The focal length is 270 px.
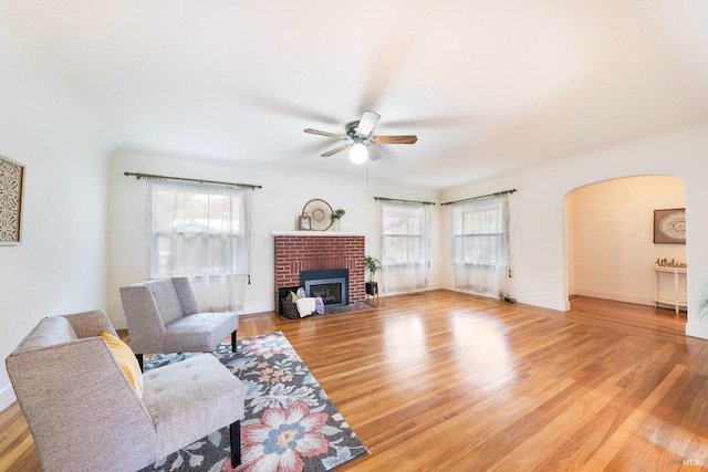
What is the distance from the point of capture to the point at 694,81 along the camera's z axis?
2.16 metres

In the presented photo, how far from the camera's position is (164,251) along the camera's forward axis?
383 cm

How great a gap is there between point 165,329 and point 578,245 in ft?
23.6

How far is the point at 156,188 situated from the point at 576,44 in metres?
4.80

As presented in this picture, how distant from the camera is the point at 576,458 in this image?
143cm

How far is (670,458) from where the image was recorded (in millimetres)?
1426

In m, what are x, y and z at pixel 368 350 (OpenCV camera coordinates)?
(0.16, 1.23, 2.85)

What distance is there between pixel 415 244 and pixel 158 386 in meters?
5.22

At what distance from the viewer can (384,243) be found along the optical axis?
5648 mm

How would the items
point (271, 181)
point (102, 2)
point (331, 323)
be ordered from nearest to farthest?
point (102, 2)
point (331, 323)
point (271, 181)

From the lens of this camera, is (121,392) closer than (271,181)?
Yes

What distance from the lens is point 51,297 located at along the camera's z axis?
91.3 inches

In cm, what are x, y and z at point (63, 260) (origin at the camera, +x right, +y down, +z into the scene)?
(-275, 23, 252)

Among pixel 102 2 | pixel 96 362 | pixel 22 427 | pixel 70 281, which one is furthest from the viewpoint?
pixel 70 281

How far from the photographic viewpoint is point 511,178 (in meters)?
4.98

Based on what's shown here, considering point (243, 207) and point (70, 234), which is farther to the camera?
point (243, 207)

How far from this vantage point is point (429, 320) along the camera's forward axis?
3.93m

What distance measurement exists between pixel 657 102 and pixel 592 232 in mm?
3681

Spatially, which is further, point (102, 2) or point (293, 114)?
point (293, 114)

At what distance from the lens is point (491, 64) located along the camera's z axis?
196 cm

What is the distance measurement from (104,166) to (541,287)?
22.3 feet

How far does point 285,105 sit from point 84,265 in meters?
2.82

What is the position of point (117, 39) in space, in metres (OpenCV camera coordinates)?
(-1.49, -1.24, 1.67)
